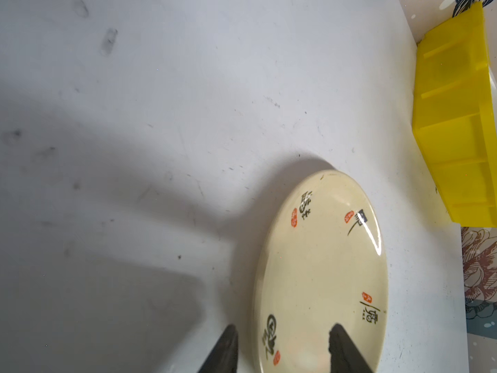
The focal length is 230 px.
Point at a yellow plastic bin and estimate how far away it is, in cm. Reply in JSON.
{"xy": [453, 113], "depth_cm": 33.5}
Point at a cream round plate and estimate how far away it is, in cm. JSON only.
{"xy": [322, 271], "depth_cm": 16.3}
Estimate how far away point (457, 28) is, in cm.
39.6
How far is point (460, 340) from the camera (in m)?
0.53
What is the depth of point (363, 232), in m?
0.20
